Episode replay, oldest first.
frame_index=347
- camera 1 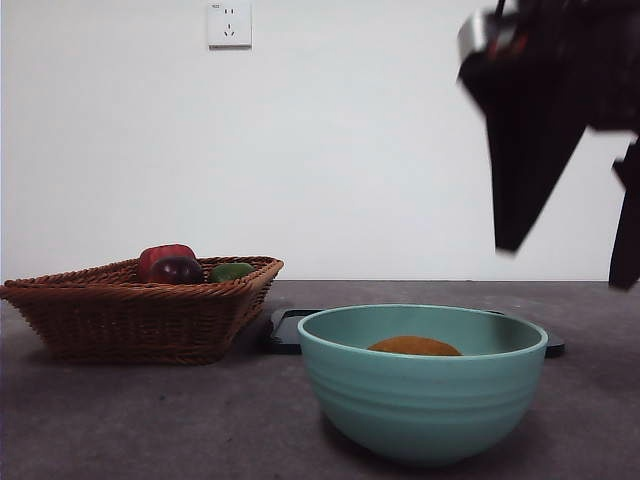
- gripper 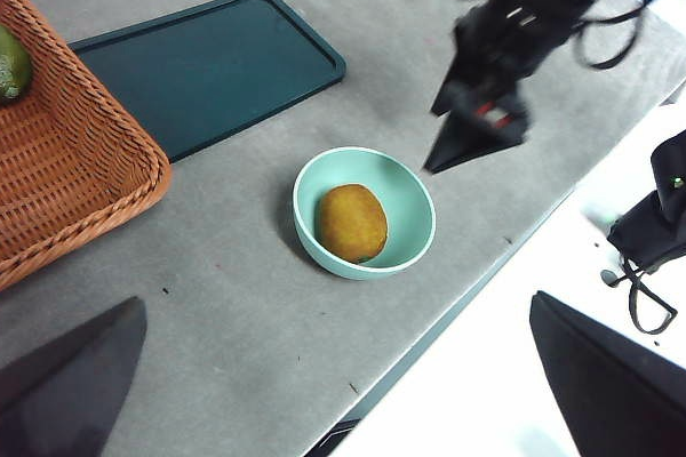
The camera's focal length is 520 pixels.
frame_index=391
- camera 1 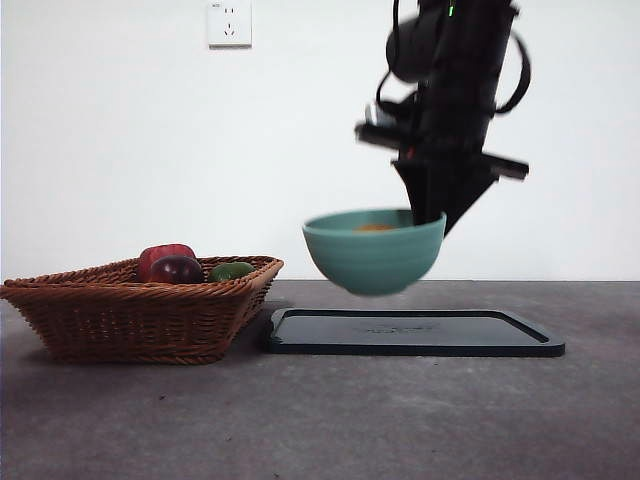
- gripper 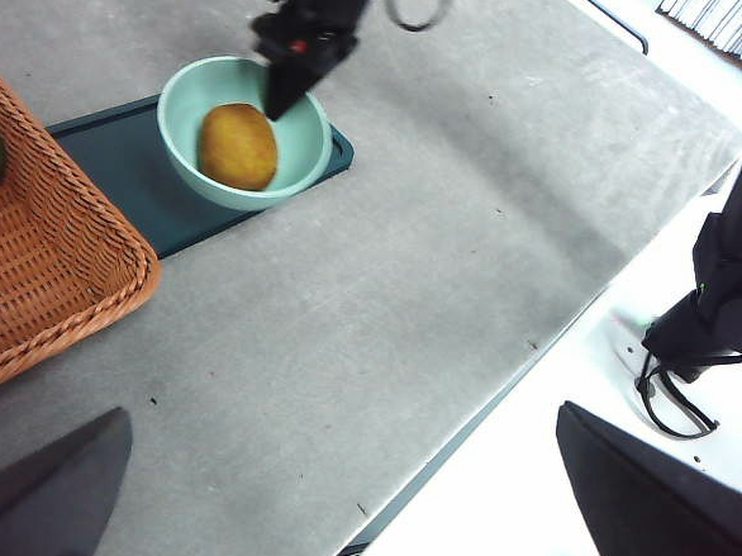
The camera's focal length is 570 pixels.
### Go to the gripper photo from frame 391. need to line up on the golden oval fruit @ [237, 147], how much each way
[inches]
left: 4 inches and up: 0 inches

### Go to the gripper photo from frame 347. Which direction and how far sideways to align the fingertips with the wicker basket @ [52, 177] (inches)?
left: 9 inches

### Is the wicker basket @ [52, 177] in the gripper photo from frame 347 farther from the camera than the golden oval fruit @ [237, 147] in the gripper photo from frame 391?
no

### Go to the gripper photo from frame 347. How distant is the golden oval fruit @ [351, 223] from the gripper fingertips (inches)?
12 inches

